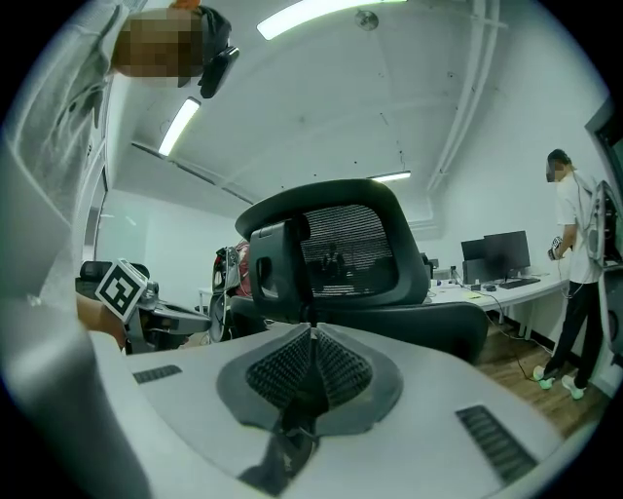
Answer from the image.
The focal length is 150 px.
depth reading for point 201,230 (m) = 3.00
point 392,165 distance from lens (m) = 3.09
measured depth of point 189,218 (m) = 2.76
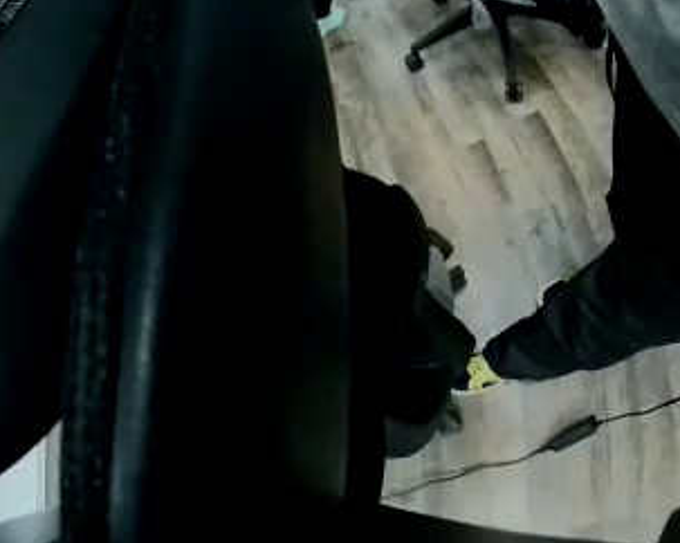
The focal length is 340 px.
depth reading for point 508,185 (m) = 1.04
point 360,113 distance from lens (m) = 1.34
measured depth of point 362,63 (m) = 1.41
